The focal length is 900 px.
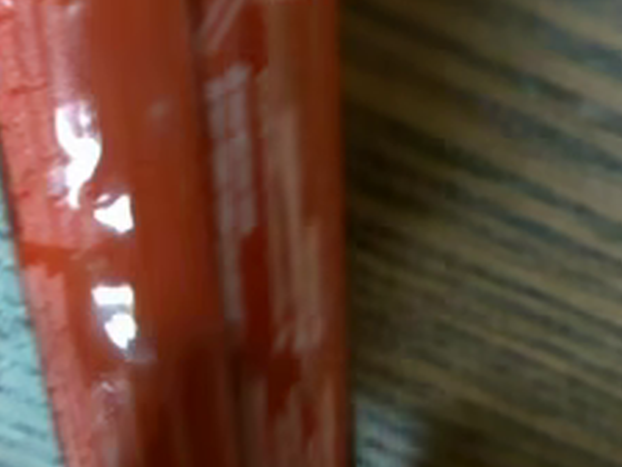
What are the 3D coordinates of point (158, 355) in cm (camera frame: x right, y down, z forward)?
(-1.3, 1.0, 7.4)

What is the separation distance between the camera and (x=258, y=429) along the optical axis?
0.08 metres

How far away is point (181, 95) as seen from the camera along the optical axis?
66 mm

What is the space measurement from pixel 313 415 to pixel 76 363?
0.069ft

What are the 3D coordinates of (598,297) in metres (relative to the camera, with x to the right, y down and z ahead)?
(0.026, 0.006, 0.082)

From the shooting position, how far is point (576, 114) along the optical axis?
0.247ft

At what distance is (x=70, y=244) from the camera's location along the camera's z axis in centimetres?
7.1

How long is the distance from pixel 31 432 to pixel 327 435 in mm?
34

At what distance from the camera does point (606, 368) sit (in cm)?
8.5

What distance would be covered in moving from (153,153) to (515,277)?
35mm

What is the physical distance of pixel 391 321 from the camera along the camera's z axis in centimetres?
8.4

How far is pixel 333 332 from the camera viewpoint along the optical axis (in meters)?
0.08

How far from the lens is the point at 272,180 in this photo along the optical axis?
0.07 m

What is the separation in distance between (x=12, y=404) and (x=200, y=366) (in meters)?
0.03

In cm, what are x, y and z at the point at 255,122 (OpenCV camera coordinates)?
(-0.4, -0.8, 6.7)

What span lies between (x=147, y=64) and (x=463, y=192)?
3.0cm

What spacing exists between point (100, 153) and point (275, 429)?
0.03m

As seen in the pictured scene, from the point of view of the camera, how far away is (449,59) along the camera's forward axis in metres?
0.07
